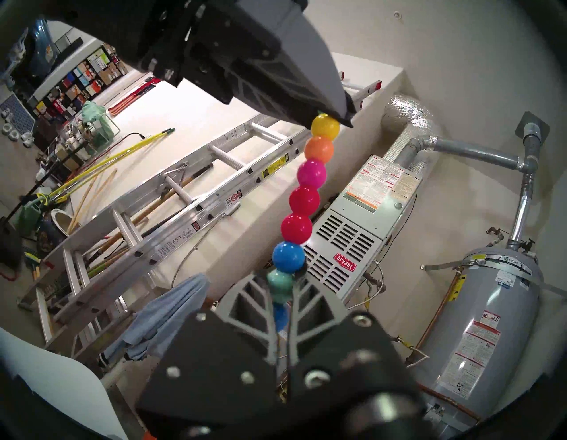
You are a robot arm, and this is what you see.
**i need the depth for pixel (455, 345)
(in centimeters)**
About 90.7cm

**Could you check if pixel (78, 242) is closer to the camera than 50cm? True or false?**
False

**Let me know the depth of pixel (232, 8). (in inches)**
About 2.7in

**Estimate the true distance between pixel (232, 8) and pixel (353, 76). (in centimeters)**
About 222.4cm

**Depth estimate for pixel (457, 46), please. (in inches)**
About 50.6in

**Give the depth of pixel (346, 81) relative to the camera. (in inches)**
About 70.2in

